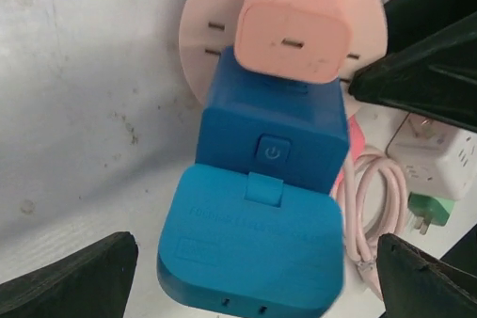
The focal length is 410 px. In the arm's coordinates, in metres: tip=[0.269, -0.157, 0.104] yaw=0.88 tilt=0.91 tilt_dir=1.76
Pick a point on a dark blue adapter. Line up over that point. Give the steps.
Dark blue adapter: at (276, 134)
Spot straight below the gripper: (254, 240)
Error right in the image ≈ 0.010 m
Error up in the image ≈ 0.038 m
Image right, in the arm's axes = (cos(yaw), sin(yaw)) = (cos(0.88), sin(0.88)) = (0.637, 0.771)
Image up, in the arm's axes = (-sin(yaw), cos(yaw)) = (-0.771, 0.637)
Move = error right × image right + error up × image up = 0.010 × (0.637, 0.771) + 0.038 × (-0.771, 0.637) = (-0.023, 0.032) m
New position = tip + move = (0.269, -0.157) + (-0.023, 0.032) = (0.246, -0.125) m
Length of the move = √((-0.023)² + 0.032²) = 0.039 m
Already lined up (within 0.02 m)? 0.039 ≥ 0.02, so no
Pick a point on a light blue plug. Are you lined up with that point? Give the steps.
Light blue plug: at (253, 246)
Spot straight below the gripper: (254, 240)
Error right in the image ≈ -0.009 m
Error up in the image ≈ 0.003 m
Image right, in the arm's axes = (cos(yaw), sin(yaw)) = (cos(0.88), sin(0.88)) = (0.637, 0.771)
Image up, in the arm's axes = (-sin(yaw), cos(yaw)) = (-0.771, 0.637)
Move = error right × image right + error up × image up = -0.009 × (0.637, 0.771) + 0.003 × (-0.771, 0.637) = (-0.008, -0.005) m
New position = tip + move = (0.269, -0.157) + (-0.008, -0.005) = (0.261, -0.162) m
Length of the move = √((-0.008)² + (-0.005)²) = 0.009 m
Lined up (within 0.02 m)? 0.009 < 0.02, so yes
